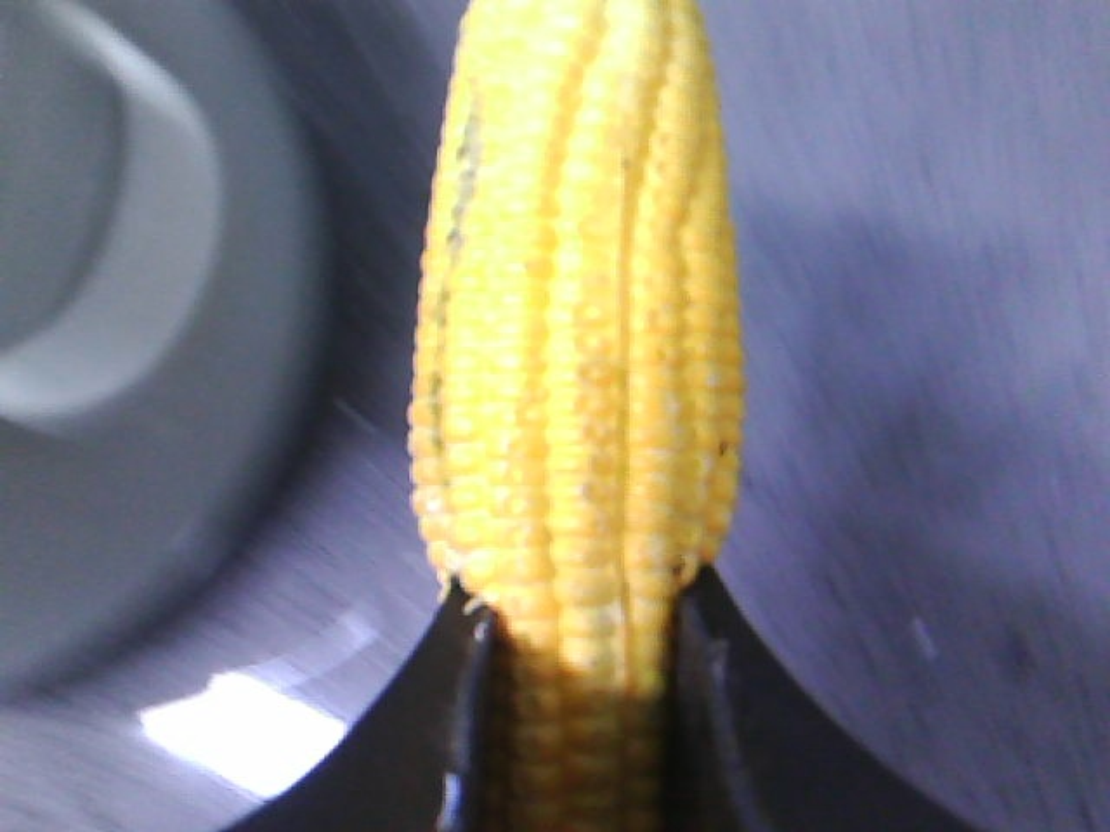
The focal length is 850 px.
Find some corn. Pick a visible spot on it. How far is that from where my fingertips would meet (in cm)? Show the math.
Where the fingertips would meet: at (566, 628), depth ≈ 11.7 cm
Corn: at (581, 347), depth ≈ 9.5 cm
Forward = object depth - fingertip depth = 9.5 - 11.7 = -2.2 cm
Right of the fingertips ≈ 0.2 cm
Down from the fingertips ≈ -3.8 cm
Total distance = √(forward² + right² + down²) = √((-2.2)² + 0.2² + (-3.8)²) = 4.4 cm
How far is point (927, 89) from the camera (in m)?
0.277
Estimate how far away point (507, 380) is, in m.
0.095
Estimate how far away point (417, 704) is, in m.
0.078
